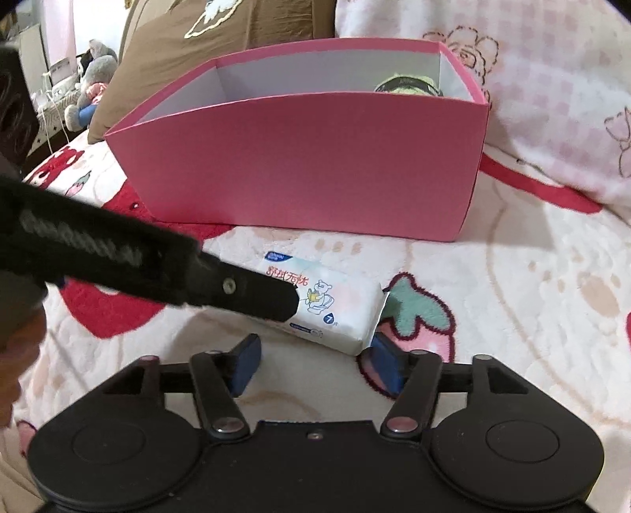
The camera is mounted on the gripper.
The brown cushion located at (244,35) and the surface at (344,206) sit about 34.5 centimeters from each other.
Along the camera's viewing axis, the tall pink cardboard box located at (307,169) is 17.7 centimeters out.
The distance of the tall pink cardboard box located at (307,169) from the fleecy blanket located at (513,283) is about 15.5 centimeters.
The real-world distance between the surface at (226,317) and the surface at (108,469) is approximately 14.9 centimeters.
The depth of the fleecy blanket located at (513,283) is 16.3 centimeters.
